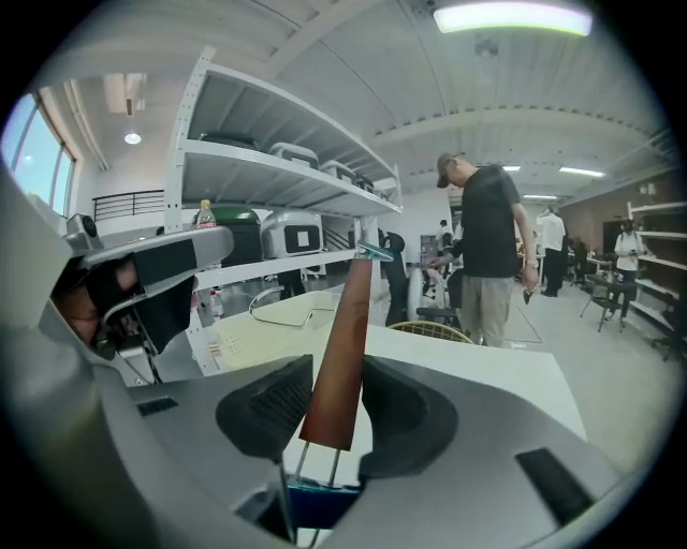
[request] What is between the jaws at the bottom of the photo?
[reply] A long, tapered reddish-brown piece is between the jaws.
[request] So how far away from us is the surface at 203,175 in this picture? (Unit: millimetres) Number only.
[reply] 502
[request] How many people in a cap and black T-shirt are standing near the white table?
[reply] There is one such person.
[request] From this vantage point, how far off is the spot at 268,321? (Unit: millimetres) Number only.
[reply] 445
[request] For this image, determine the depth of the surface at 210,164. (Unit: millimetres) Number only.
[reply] 447
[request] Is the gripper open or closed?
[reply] Closed on an object
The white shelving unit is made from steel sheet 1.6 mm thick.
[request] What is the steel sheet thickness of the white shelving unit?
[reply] 1.6 mm
